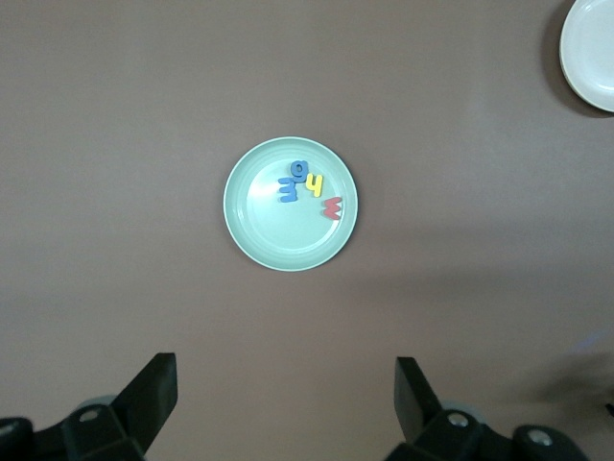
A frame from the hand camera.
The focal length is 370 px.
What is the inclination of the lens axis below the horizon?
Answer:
85°.
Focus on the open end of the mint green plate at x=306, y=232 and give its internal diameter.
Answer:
0.19 meters.
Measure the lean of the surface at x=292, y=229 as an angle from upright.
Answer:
87°.
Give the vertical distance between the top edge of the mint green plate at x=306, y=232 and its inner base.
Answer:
0.02 meters.
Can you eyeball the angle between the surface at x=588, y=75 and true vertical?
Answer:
80°.
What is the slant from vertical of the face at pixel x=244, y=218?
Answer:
65°.
